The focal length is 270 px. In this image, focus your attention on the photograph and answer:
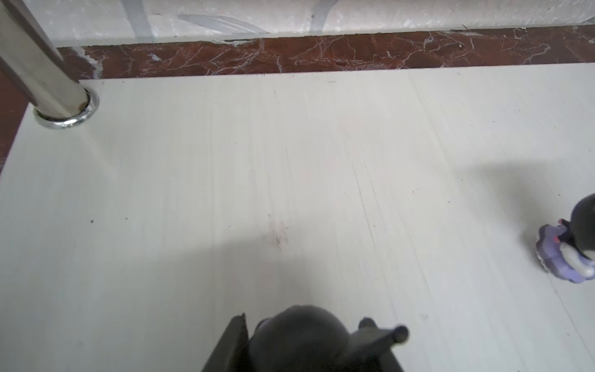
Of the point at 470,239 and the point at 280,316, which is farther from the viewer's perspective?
the point at 470,239

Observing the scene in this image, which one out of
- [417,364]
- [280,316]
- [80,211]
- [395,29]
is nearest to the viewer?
[280,316]

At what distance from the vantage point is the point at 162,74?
0.891ft

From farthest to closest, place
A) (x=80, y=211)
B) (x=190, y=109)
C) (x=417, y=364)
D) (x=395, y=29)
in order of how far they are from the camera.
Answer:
(x=395, y=29) → (x=190, y=109) → (x=80, y=211) → (x=417, y=364)

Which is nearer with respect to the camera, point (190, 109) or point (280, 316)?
point (280, 316)

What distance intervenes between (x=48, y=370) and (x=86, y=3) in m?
0.32

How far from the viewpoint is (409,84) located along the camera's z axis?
19.6cm

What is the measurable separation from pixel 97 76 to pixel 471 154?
324 millimetres

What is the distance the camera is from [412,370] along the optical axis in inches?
4.53

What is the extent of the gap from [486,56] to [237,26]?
311 millimetres

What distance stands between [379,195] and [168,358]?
12.1 centimetres

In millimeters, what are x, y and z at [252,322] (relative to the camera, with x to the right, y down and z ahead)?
(-19, 54, 120)

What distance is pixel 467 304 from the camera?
0.13 meters

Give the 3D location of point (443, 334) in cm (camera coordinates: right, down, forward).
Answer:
(6.7, 6.3, 12.2)

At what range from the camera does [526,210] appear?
154 mm

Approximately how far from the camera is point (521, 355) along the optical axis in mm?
120

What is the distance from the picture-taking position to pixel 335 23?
0.35 metres

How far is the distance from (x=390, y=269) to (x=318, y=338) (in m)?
0.07

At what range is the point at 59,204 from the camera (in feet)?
0.45

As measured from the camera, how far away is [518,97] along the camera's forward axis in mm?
198

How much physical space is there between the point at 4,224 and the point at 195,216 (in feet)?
0.27

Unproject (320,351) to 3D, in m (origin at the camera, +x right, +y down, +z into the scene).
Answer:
(0.006, 0.041, 0.073)

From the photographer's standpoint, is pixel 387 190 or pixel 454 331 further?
pixel 387 190
